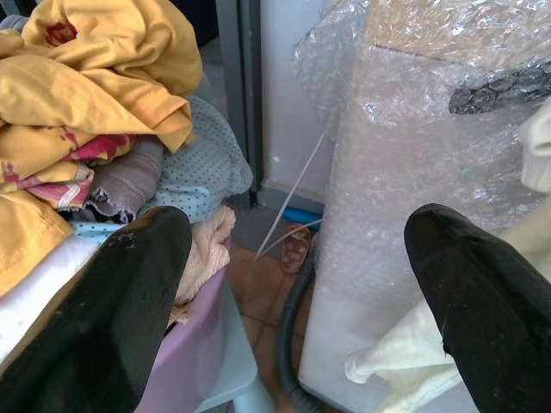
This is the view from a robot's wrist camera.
From the viewpoint of this photo, the point at 139,255 is 70 millimeters away.
Seen from the camera, the point at 525,128 lies at a depth of 187 millimeters.
The depth of the point at 201,385 is 485 millimeters.
The 3D distance between the point at 395,274 and the point at 9,22 comes to 417 millimeters.
The point at 309,200 is at a depth of 1037 millimeters.
Looking through the camera, the point at 395,274 is about 290 millimeters away.
Of the pair the point at 9,65 and the point at 9,22, the one farther out is the point at 9,22.
